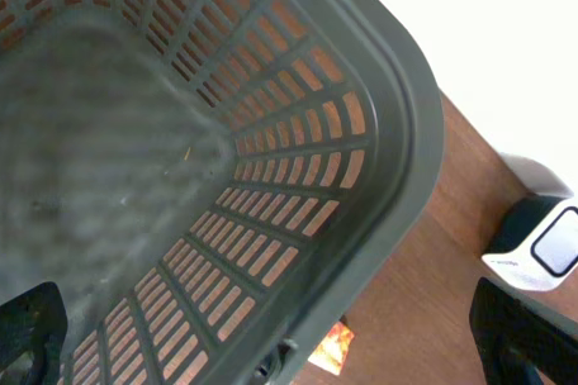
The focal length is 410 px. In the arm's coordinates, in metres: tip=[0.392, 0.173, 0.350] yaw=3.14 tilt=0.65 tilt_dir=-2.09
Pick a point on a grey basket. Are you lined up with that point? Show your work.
Grey basket: at (276, 69)
Where the gripper would land if lowered vertically: (151, 222)
Error right in the picture ≈ 0.068 m
Error up in the picture ≈ 0.115 m
Picture right, in the arm's axes = (cos(yaw), sin(yaw)) = (cos(3.14), sin(3.14)) = (-1.000, 0.002)
Picture up, in the arm's axes = (-sin(yaw), cos(yaw)) = (-0.002, -1.000)
Move = error right * picture right + error up * picture up = 0.068 * (-1.000, 0.002) + 0.115 * (-0.002, -1.000) = (-0.068, -0.115) m
Goal = tip + move = (0.392, 0.173) + (-0.068, -0.115) = (0.324, 0.058) m
Length of the move = sqrt((-0.068)^2 + (-0.115)^2) = 0.134 m
Lined up (within 0.02 m)? 0.134 >= 0.02, so no
